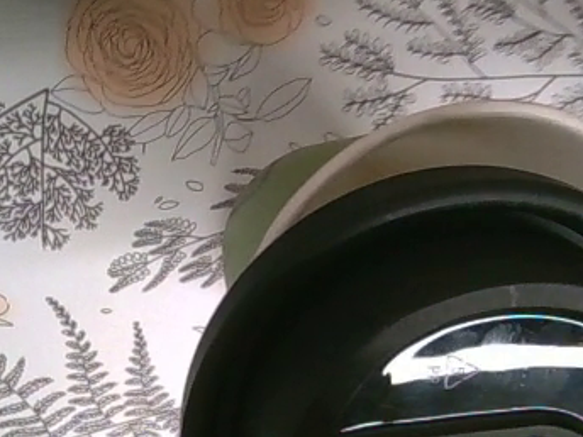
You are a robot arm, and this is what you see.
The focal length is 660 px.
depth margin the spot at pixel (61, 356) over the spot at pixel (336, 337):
13cm
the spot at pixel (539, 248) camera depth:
9cm
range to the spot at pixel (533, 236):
9cm
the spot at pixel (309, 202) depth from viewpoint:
11cm
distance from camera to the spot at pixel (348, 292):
9cm
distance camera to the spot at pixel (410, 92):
22cm
